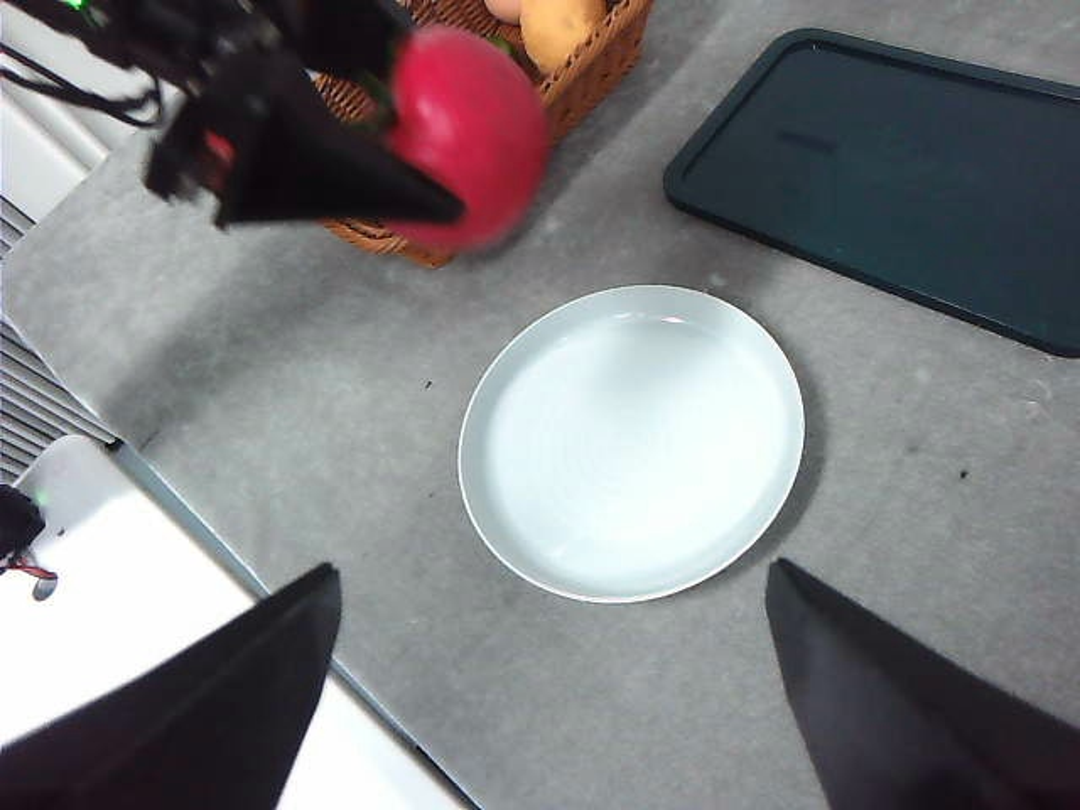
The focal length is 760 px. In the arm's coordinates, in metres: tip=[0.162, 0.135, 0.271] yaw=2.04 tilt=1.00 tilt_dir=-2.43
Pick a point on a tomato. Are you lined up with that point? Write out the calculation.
Tomato: at (469, 127)
Where the gripper would land if lowered vertically: (754, 787)
Gap right in the image ≈ -0.046 m
Gap up in the image ≈ 0.183 m
Image right, in the arm's axes = (cos(yaw), sin(yaw)) = (cos(2.04), sin(2.04)) = (-0.452, 0.892)
Image up, in the arm's axes = (-sin(yaw), cos(yaw)) = (-0.892, -0.452)
Move = gap right * image right + gap up * image up = -0.046 * (-0.452, 0.892) + 0.183 * (-0.892, -0.452) = (-0.142, -0.124) m
New position = tip + move = (0.162, 0.135) + (-0.142, -0.124) = (0.020, 0.011) m
Length of the move = sqrt((-0.142)^2 + (-0.124)^2) = 0.189 m
Lined up (within 0.02 m)? 0.189 >= 0.02, so no
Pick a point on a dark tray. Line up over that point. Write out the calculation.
Dark tray: at (913, 172)
Where the gripper would land if lowered vertically: (754, 787)
Gap right in the image ≈ 0.133 m
Gap up in the image ≈ 0.309 m
Image right, in the arm's axes = (cos(yaw), sin(yaw)) = (cos(2.04), sin(2.04)) = (-0.452, 0.892)
Image up, in the arm's axes = (-sin(yaw), cos(yaw)) = (-0.892, -0.452)
Move = gap right * image right + gap up * image up = 0.133 * (-0.452, 0.892) + 0.309 * (-0.892, -0.452) = (-0.336, -0.021) m
New position = tip + move = (0.162, 0.135) + (-0.336, -0.021) = (-0.174, 0.114) m
Length of the move = sqrt((-0.336)^2 + (-0.021)^2) = 0.337 m
Already lined up (within 0.02 m)? 0.337 >= 0.02, so no
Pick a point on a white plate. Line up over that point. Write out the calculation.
White plate: at (631, 446)
Where the gripper would land if lowered vertically: (754, 787)
Gap right in the image ≈ -0.040 m
Gap up in the image ≈ 0.163 m
Image right, in the arm's axes = (cos(yaw), sin(yaw)) = (cos(2.04), sin(2.04)) = (-0.452, 0.892)
Image up, in the arm's axes = (-sin(yaw), cos(yaw)) = (-0.892, -0.452)
Move = gap right * image right + gap up * image up = -0.040 * (-0.452, 0.892) + 0.163 * (-0.892, -0.452) = (-0.127, -0.109) m
New position = tip + move = (0.162, 0.135) + (-0.127, -0.109) = (0.035, 0.026) m
Length of the move = sqrt((-0.127)^2 + (-0.109)^2) = 0.167 m
Already lined up (within 0.02 m)? 0.167 >= 0.02, so no
